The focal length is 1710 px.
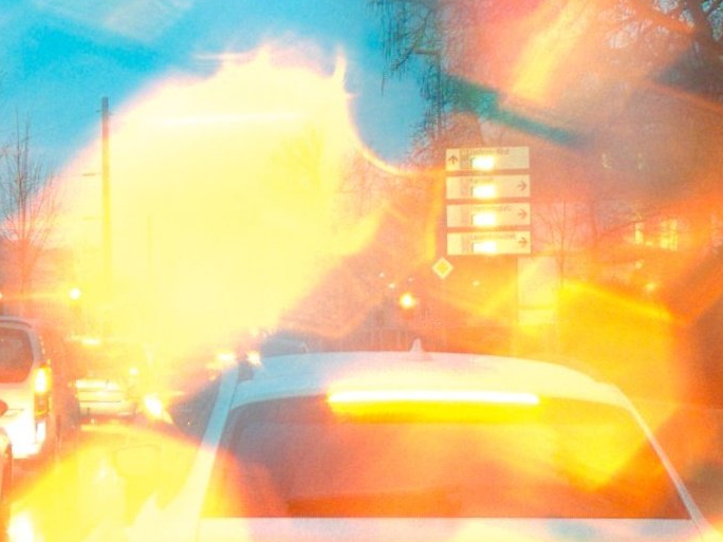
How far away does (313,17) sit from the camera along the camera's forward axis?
3582cm

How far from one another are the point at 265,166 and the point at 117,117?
83.9 feet

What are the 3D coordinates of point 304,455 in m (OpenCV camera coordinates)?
(-0.15, 0.46, 4.40)

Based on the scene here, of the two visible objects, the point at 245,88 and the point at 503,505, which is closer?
the point at 503,505

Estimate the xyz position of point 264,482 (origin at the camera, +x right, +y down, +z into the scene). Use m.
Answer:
(-0.25, 0.52, 4.35)

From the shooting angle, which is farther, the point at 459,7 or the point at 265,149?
the point at 265,149

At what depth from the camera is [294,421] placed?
436 cm

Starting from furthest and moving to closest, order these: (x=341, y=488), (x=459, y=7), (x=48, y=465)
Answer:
1. (x=459, y=7)
2. (x=48, y=465)
3. (x=341, y=488)

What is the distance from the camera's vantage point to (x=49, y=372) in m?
18.4

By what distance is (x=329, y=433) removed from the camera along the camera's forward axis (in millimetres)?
4232

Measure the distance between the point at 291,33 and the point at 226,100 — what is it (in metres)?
1.90

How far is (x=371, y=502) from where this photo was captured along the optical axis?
4.24 meters

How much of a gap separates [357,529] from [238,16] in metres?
32.2

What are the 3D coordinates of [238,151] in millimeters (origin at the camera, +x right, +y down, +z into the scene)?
(-2616, -2400, 36068)

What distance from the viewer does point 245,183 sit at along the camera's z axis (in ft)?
119

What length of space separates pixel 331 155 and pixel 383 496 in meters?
32.1

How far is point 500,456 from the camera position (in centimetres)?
427

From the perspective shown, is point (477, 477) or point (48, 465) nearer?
point (477, 477)

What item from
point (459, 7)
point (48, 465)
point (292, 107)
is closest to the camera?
point (48, 465)

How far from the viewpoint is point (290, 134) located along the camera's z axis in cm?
3609

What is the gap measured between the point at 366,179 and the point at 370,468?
105 feet

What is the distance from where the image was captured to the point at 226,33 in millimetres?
35792

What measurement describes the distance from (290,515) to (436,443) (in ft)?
1.34
